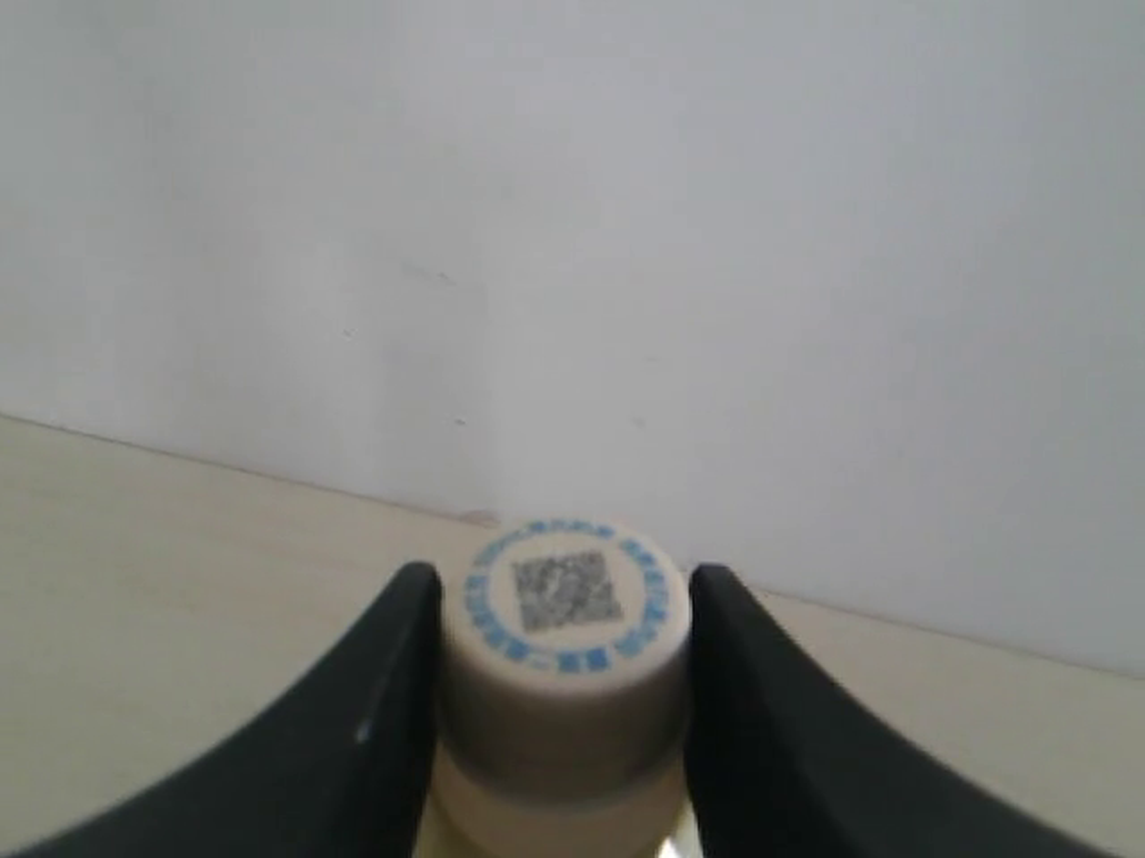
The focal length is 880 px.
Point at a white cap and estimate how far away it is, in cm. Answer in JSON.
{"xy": [566, 621], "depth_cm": 9.6}
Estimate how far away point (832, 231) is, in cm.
37.4
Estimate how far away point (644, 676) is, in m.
0.09
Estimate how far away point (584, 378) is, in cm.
44.7
